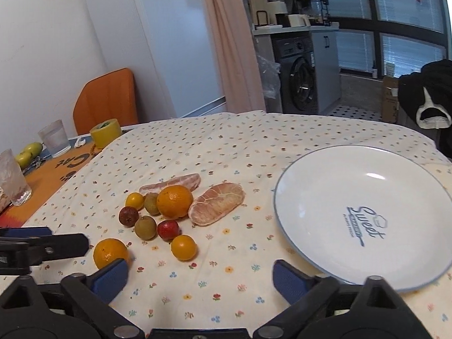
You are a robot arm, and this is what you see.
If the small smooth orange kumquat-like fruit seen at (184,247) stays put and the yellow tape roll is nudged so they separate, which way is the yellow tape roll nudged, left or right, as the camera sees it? left
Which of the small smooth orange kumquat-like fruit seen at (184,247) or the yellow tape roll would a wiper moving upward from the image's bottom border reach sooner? the small smooth orange kumquat-like fruit
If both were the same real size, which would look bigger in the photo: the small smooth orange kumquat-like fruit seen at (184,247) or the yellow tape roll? the small smooth orange kumquat-like fruit
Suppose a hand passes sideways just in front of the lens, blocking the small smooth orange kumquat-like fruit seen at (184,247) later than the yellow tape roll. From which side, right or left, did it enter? left
